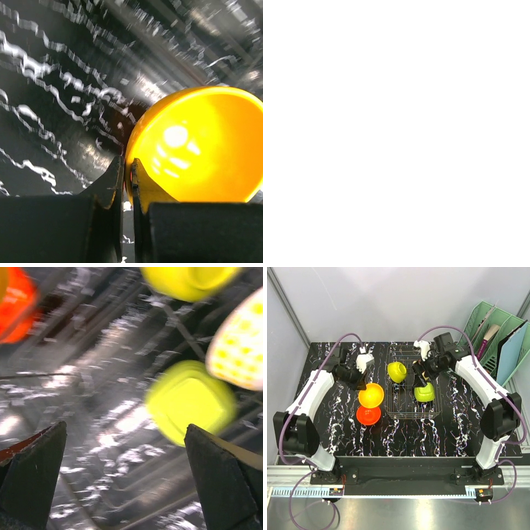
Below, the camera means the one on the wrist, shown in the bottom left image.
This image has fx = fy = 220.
How far apart are pixel 143,343 and pixel 200,415 in real space, point to point? Roughly is fine.
As the crow flies, pixel 143,343 to pixel 200,415 is 14 centimeters.
How far apart are pixel 205,409 and the lime bowl @ 190,401 in real space, point to point? Roughly is fine.
As the crow flies, pixel 205,409 to the lime bowl @ 190,401 is 2 centimeters.
How far apart are pixel 244,398 and pixel 147,474 in real space, point to point? Roughly is fine.
As the crow flies, pixel 244,398 to pixel 147,474 is 18 centimeters.
How far apart are pixel 237,330 and pixel 56,466 in real space, point to point? Roughly is fine.
As the crow flies, pixel 237,330 to pixel 56,466 is 18 centimeters.
the depth at pixel 205,409? Roughly is fine.
Along the camera's viewing axis, pixel 205,409 is 24 centimeters out.
